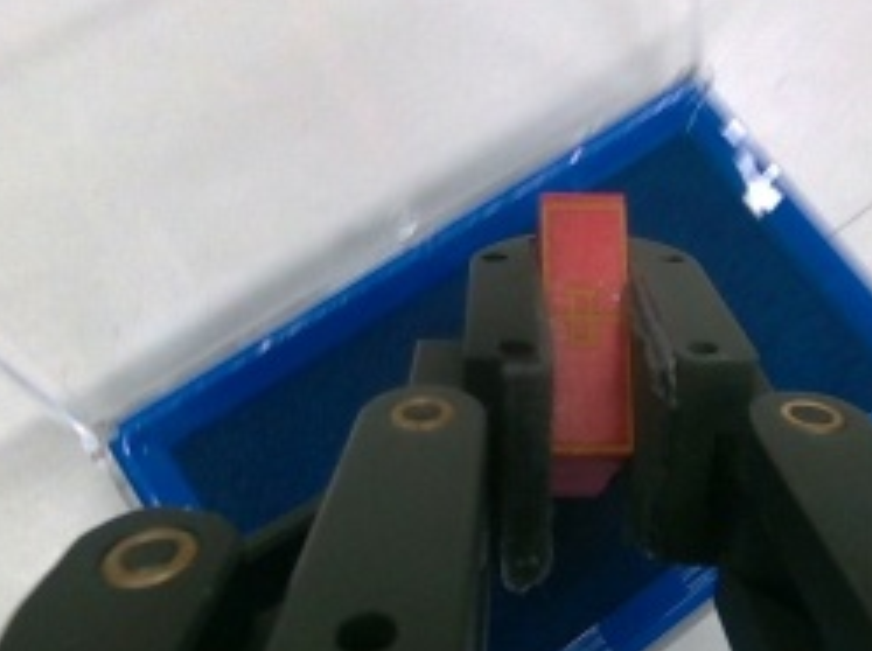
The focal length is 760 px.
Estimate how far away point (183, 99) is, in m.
0.167
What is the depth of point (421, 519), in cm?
6.5
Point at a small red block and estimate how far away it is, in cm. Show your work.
Position in the image: (583, 341)
Edge pixels: (582, 193), (588, 490)
Span in pixels = √((588 - 582)² + (490 - 193)²) = 297 px
Real span ≈ 4.3 cm
Distance from the camera = focal length · real span / span in pixels = 760 · 4.3 / 297 = 11.0 cm
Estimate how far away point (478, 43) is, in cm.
17.4
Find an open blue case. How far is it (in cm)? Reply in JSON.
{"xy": [831, 330], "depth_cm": 14.3}
